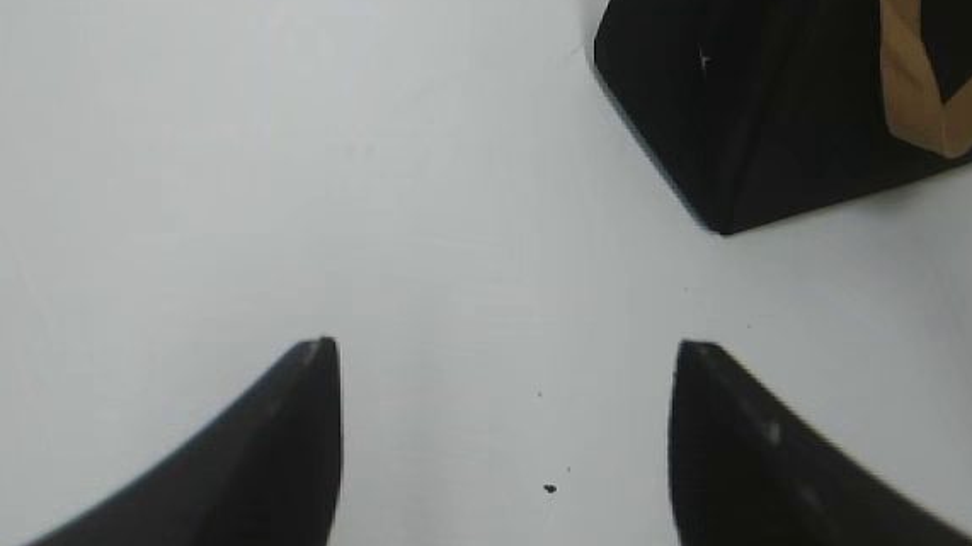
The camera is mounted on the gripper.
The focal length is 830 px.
Figure out the distance from the fingertips to the bag seen at column 794, row 17.
The fingertips are 283 mm from the bag seen at column 794, row 17.

